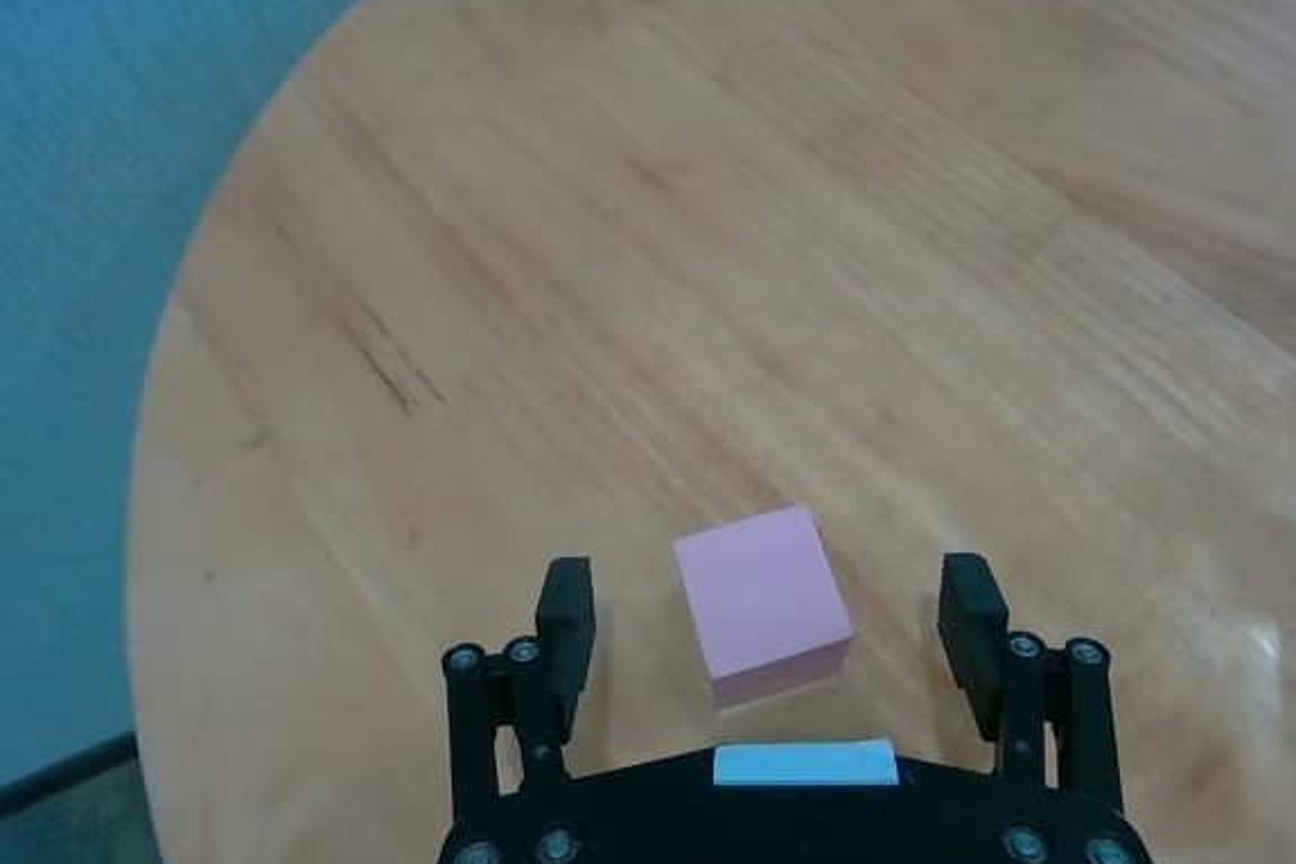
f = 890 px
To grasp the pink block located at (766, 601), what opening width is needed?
2.9 cm.

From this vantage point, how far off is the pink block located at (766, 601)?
17.6 cm.

